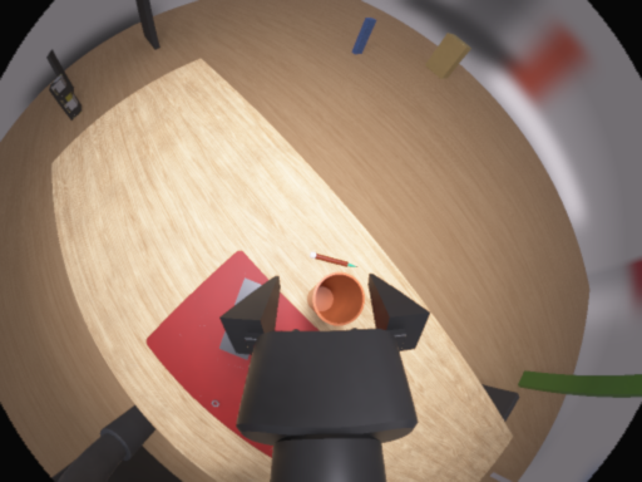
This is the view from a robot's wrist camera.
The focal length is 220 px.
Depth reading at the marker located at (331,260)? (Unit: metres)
0.401 m
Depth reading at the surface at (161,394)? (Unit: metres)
0.272 m
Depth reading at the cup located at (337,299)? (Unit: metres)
0.370 m
